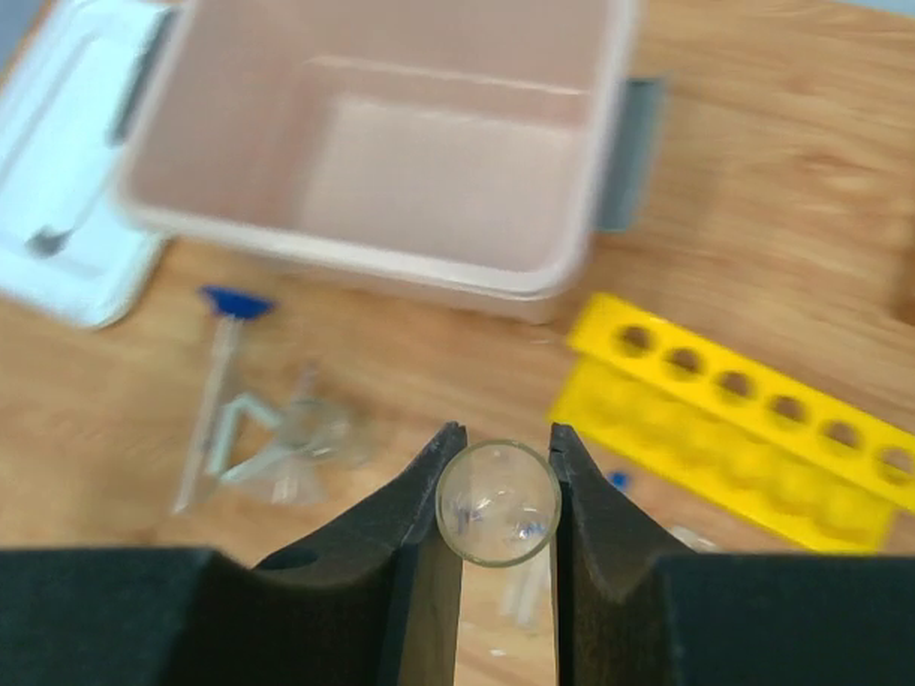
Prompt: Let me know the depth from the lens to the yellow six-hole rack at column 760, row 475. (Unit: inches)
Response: 16.8 in

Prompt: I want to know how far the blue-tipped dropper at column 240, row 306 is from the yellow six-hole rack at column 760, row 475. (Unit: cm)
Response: 38.8 cm

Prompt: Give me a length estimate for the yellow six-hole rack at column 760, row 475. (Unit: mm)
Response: 229 mm

